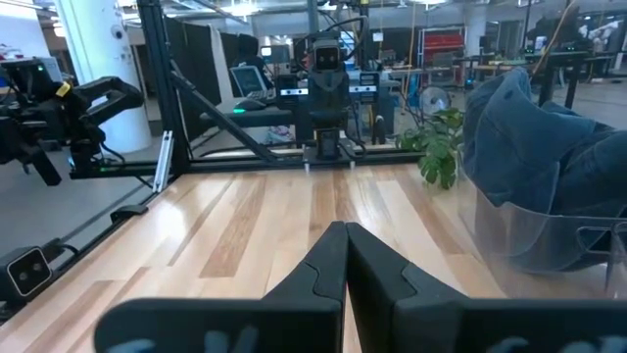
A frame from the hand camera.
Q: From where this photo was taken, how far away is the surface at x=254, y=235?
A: 49.4cm
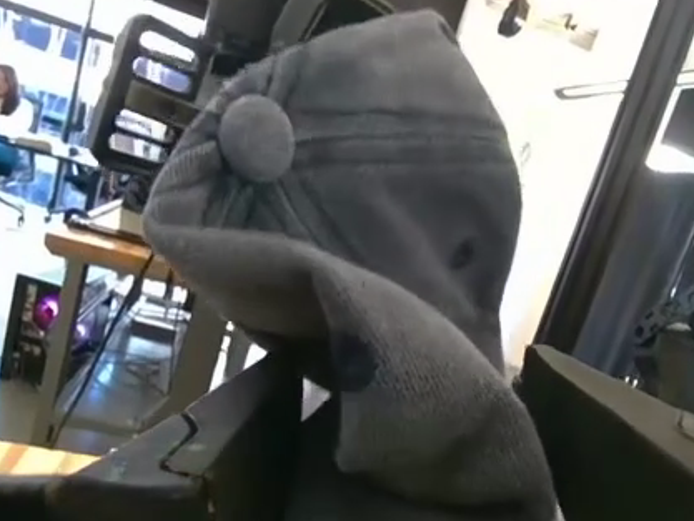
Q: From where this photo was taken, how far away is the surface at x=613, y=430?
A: 7.1cm
